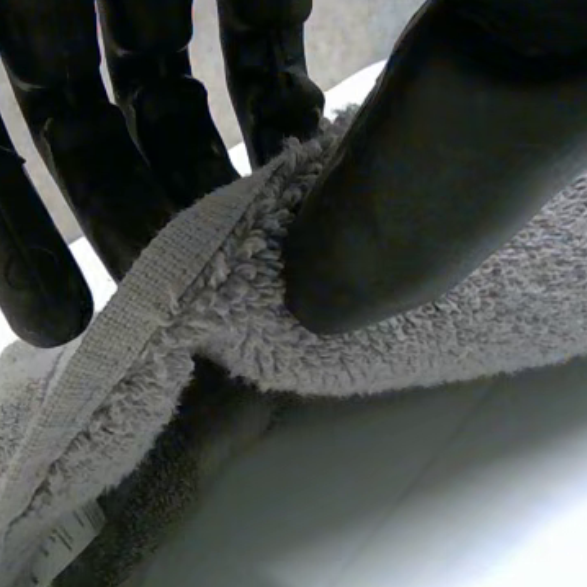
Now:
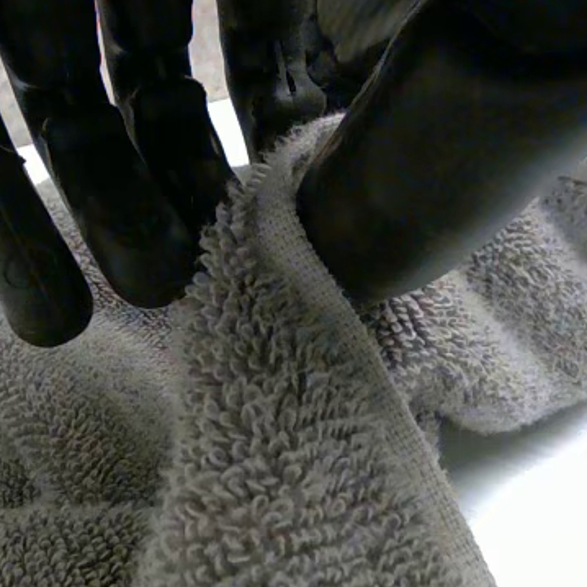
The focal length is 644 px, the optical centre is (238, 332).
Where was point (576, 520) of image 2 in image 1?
out of view
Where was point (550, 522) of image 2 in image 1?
out of view
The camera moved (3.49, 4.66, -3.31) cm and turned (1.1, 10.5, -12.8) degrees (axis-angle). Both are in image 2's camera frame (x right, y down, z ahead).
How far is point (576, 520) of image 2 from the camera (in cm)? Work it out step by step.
Same point in image 1: out of view, so can't triangulate
Estimated depth ≈ 20.7 cm
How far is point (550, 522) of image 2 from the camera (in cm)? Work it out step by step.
Same point in image 1: out of view, so can't triangulate
Estimated depth ≈ 20.7 cm
